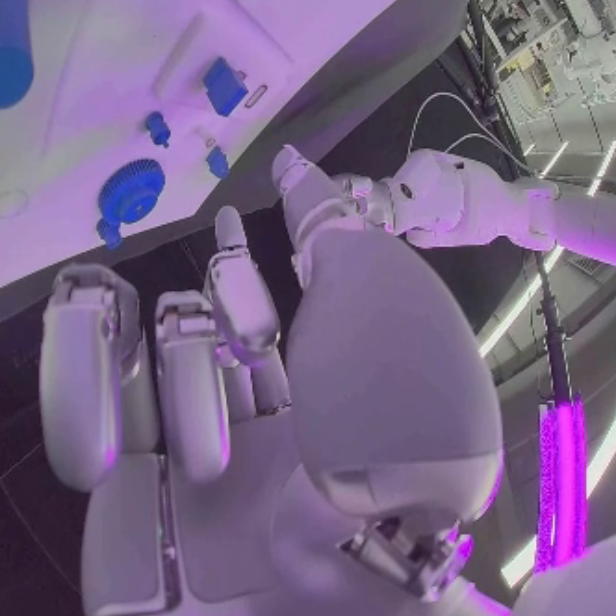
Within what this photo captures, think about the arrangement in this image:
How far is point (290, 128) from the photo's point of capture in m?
0.323

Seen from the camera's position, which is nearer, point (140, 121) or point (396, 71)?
point (140, 121)

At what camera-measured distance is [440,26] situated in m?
0.287

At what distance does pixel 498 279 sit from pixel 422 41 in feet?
4.063

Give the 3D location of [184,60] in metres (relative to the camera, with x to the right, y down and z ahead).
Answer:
(-0.073, -0.115, 0.105)

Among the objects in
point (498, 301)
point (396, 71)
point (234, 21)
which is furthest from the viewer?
point (498, 301)

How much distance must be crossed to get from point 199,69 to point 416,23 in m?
0.320

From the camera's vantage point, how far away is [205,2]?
0.268 feet

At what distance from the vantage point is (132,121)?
0.388ft

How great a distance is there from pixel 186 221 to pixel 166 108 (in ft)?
0.779

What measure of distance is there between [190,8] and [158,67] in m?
0.035

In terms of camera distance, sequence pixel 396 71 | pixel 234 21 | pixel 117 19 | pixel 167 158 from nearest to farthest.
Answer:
pixel 117 19 → pixel 234 21 → pixel 167 158 → pixel 396 71

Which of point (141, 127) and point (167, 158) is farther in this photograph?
point (167, 158)

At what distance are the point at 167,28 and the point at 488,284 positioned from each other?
1.522 m

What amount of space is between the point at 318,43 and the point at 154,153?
164 millimetres

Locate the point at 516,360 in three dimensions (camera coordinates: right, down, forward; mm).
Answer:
(2766, 658, 2675)

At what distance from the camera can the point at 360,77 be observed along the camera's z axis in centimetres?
30.6

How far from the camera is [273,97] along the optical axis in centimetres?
20.9

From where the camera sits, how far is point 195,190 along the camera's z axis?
0.925 feet

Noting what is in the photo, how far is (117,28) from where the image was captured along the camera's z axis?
0.062 meters

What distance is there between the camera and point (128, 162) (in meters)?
0.147

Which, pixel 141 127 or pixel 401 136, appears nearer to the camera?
pixel 141 127

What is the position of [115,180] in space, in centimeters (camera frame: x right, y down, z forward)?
(-14.8, -7.3, 14.5)
